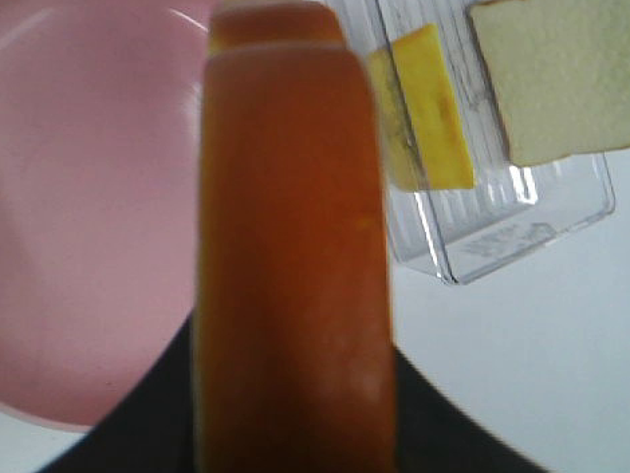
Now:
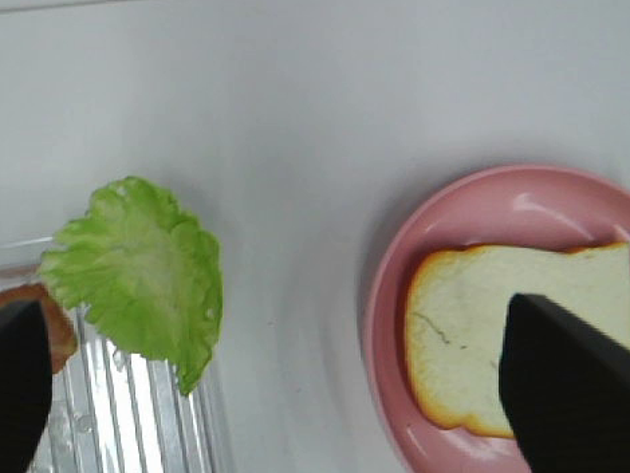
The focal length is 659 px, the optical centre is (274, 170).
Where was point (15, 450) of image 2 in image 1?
on the gripper
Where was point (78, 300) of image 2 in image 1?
out of view
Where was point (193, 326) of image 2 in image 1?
out of view
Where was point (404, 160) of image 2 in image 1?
out of view
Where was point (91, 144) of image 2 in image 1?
out of view
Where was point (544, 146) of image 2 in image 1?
out of view
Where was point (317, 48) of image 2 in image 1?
out of view
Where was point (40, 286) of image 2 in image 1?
out of view
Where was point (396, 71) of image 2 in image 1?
out of view
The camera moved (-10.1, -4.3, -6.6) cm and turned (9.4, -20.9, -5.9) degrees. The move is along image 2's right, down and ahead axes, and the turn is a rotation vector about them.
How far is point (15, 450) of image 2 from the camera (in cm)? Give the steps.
Same point in image 1: it moves with the camera, so can't triangulate
Estimated depth ≈ 9.9 cm
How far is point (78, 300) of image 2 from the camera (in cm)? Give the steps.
Same point in image 1: out of view, so can't triangulate
Estimated depth ≈ 34.4 cm
